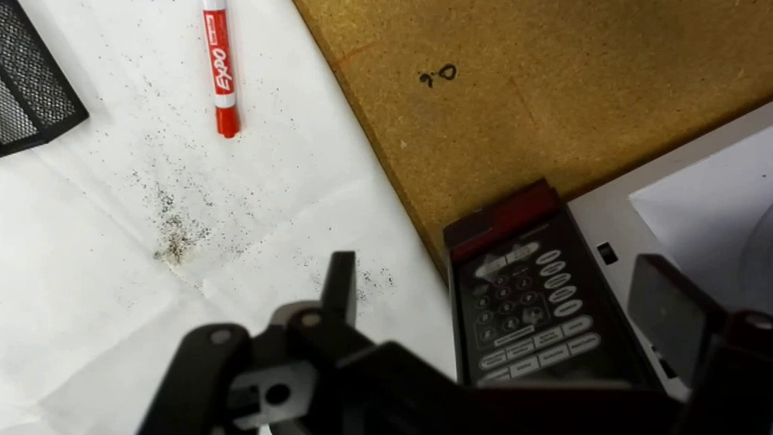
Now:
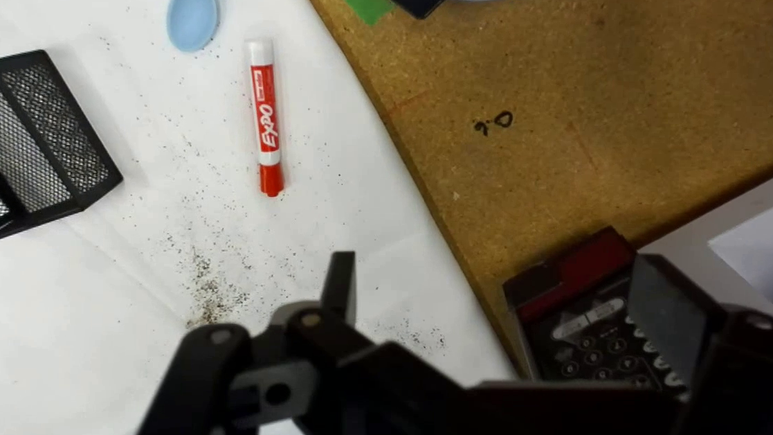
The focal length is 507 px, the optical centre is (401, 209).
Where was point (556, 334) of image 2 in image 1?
[478, 273]
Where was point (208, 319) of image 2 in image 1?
[174, 252]
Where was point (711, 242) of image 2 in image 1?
[631, 197]
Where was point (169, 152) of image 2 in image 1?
[131, 91]
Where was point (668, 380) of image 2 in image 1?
[557, 312]
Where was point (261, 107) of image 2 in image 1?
[214, 51]
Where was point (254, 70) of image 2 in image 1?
[206, 14]
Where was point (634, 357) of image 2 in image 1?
[535, 292]
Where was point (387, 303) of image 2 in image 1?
[339, 243]
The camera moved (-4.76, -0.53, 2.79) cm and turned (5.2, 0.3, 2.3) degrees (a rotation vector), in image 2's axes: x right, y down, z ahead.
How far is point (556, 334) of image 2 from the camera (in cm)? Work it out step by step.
Same point in image 1: (478, 273)
Lens distortion: small
Corrected for the turn = (478, 273) rotated by (-5.2, -0.3, -2.3) degrees = (480, 317)
Disparity in x = 480 − 556 = -76 px
Pixels from centre = 480 − 401 = 79 px
Depth = (focal length × move right − pixels from centre × move ahead) ÷ disparity = (507 × (-4.76) − 79 × 2.79) ÷ (-76) = (-2413.32 − 220.41) ÷ (-76) = -2633.73 ÷ (-76) = 34.7 cm
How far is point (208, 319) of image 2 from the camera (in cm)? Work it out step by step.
Same point in image 1: (174, 252)
Lens distortion: small
Corrected for the turn = (174, 252) rotated by (-5.2, -0.3, -2.3) degrees = (171, 308)
Disparity in x = 171 − 208 = -37 px
Pixels from centre = 171 − 401 = -230 px
Depth = (focal length × move right − pixels from centre × move ahead) ÷ disparity = (507 × (-4.76) − (-230) × 2.79) ÷ (-37) = (-2413.32 − (-641.7)) ÷ (-37) = -1771.62 ÷ (-37) = 47.9 cm
